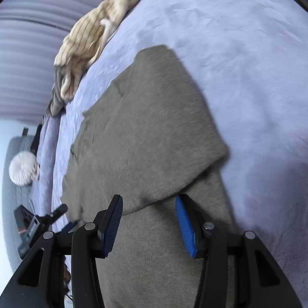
How far is the point at (x=145, y=155) located from the sweater seen at (x=147, y=132)?
=> From the point at (x=145, y=155) to the sweater seen at (x=147, y=132) it is 22 millimeters.
How far is the point at (x=65, y=245) located from the point at (x=30, y=133)?
=> From the point at (x=65, y=245) to the point at (x=30, y=133) it is 2399 millimeters.
How far is the point at (x=205, y=84) located from the point at (x=97, y=80)?
=> From the point at (x=205, y=84) to the point at (x=97, y=80) it is 238 millimeters.
How far is the point at (x=106, y=83) located from the point at (x=115, y=275)?
=> From the point at (x=106, y=83) to the point at (x=115, y=275) it is 329 millimeters.
